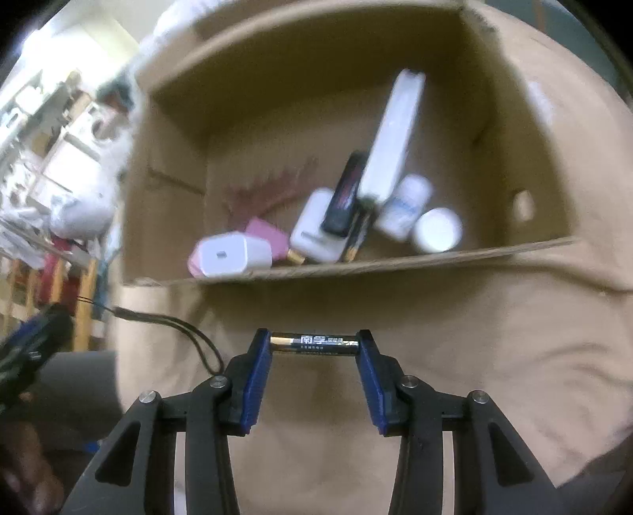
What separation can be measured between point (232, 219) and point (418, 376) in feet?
0.729

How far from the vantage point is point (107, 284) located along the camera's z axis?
1113 mm

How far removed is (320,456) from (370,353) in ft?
0.412

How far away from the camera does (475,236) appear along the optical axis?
0.163m

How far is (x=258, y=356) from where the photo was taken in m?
0.090

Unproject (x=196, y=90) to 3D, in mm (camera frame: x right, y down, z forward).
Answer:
(-117, -181, 167)

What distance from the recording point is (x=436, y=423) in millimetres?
52

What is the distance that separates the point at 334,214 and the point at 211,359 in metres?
0.169

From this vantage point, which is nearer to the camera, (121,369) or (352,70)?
(352,70)

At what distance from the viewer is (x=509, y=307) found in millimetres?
142

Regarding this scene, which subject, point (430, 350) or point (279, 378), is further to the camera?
point (279, 378)

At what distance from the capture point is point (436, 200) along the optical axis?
0.180 meters

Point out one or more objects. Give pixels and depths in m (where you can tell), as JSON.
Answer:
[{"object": "dangling cord", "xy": [190, 332]}, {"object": "white charger", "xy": [233, 255], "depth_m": 0.172}, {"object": "battery", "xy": [314, 344], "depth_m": 0.108}, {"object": "leaning remote", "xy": [391, 134], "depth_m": 0.153}]

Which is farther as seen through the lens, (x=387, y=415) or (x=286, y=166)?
(x=286, y=166)

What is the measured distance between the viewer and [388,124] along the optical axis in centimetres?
15.3

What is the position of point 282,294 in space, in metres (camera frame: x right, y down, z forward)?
(-0.027, 0.017, 0.202)

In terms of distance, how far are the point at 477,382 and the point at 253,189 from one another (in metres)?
0.263

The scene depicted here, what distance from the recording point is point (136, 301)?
26.7cm
